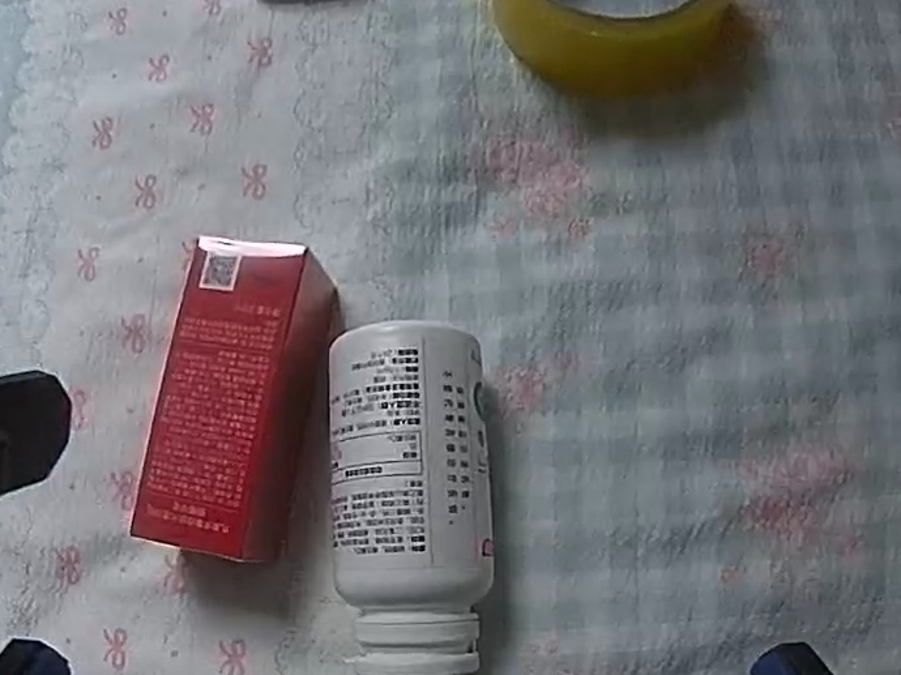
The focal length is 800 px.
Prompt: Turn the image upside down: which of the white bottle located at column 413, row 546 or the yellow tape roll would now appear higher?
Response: the white bottle

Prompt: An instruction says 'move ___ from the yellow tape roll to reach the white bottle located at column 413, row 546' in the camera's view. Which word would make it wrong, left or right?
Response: right

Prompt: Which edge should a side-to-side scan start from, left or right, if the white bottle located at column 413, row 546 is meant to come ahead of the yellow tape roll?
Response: left

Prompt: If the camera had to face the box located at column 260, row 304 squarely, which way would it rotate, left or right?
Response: left

